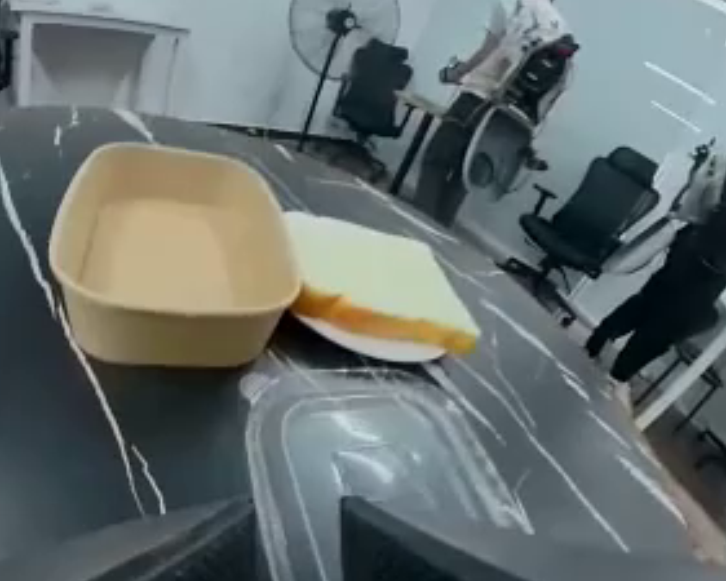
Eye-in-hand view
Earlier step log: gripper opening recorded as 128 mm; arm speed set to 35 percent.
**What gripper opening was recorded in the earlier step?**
128 mm

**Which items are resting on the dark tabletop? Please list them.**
Tan container, bread-like slice on a white plate, clear plastic lid

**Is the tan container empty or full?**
Empty

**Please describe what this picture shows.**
A gripper is positioned above a dark, marble-patterned table holding several food-related items, with people and office chairs in the background.

**Check whether the distance from the camera to the fan near (x=342, y=6) exceeds 100 cm. (Y/N)**
Y

**Which is nearer to us in this shot, the tan tray near (x=164, y=251) or point (x=195, y=3)?**
Of point (x=195, y=3) and the tan tray near (x=164, y=251), the one nearer the lens is the tan tray near (x=164, y=251).

